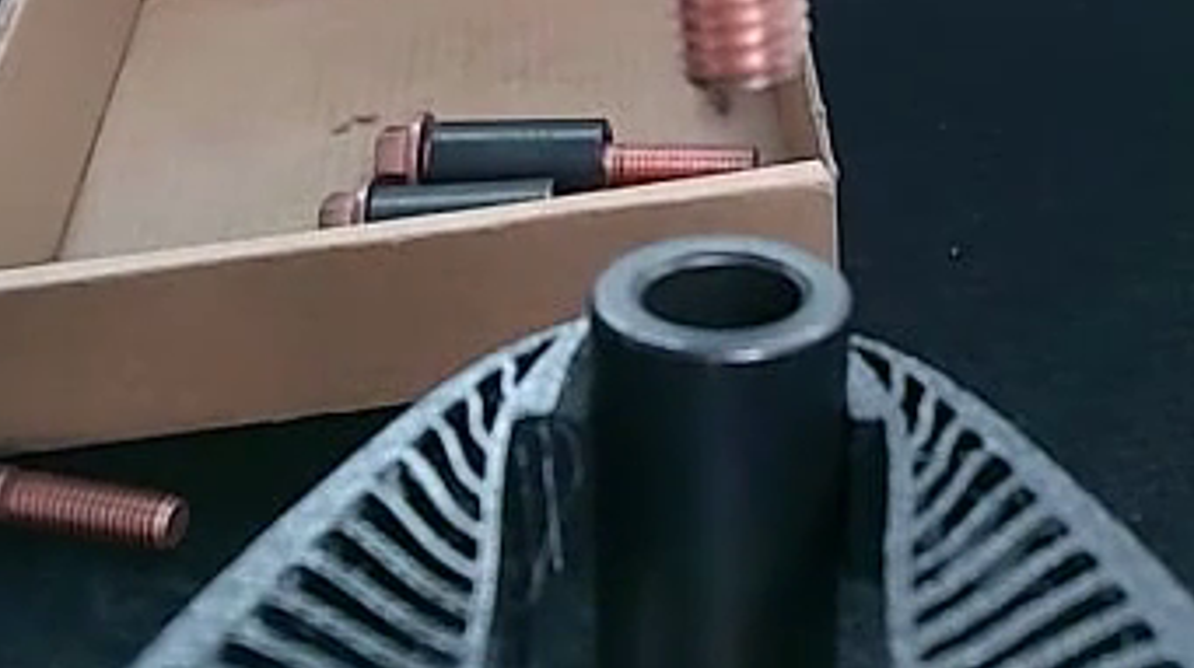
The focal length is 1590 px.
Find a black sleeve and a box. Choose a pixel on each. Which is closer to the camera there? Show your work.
Black sleeve: pixel (719, 498), depth ≈ 11.7 cm
Box: pixel (288, 309), depth ≈ 26.5 cm
Compare the depths: 11.7 < 26.5
Answer: black sleeve
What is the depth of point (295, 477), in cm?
28.1
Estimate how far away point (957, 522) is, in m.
0.107
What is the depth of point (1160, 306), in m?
0.301
